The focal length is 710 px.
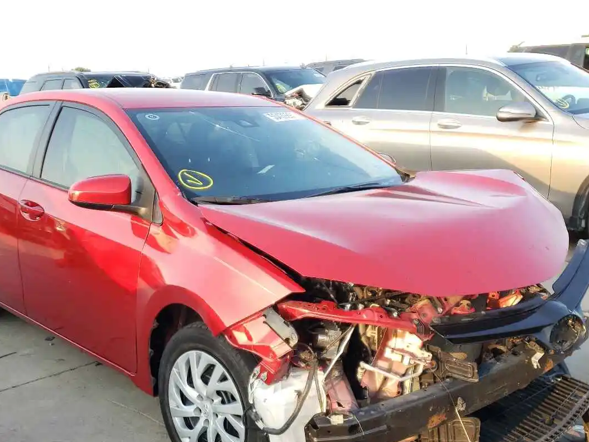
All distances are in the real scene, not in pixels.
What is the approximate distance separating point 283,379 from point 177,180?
1.14 metres

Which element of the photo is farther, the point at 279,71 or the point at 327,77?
the point at 279,71

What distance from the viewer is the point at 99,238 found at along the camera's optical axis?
3.50 m

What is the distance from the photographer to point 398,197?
11.3ft

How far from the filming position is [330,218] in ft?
9.91

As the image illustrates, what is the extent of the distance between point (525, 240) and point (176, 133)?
179cm

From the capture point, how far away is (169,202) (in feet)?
10.6

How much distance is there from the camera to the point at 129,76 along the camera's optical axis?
1458 centimetres

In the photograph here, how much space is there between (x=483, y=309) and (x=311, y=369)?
74cm

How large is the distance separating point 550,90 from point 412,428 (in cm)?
496

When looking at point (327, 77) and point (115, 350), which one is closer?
point (115, 350)

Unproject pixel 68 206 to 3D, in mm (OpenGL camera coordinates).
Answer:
(-1213, 78, -3745)

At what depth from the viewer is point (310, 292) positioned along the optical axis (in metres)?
2.84

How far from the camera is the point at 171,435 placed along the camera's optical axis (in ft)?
10.7

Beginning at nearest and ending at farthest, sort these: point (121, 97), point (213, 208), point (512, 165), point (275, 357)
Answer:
point (275, 357), point (213, 208), point (121, 97), point (512, 165)

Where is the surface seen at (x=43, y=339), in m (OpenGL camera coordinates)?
(-1.76, -0.83, -4.86)

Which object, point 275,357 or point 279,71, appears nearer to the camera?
point 275,357

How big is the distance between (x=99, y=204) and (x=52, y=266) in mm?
756

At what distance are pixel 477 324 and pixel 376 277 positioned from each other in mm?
452

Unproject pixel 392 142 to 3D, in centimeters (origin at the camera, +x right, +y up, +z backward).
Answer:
(101, 81, -737)

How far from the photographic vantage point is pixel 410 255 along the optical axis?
9.04 feet

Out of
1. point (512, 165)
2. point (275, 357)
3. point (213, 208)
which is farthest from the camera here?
point (512, 165)

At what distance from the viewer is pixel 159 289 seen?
3.13 m
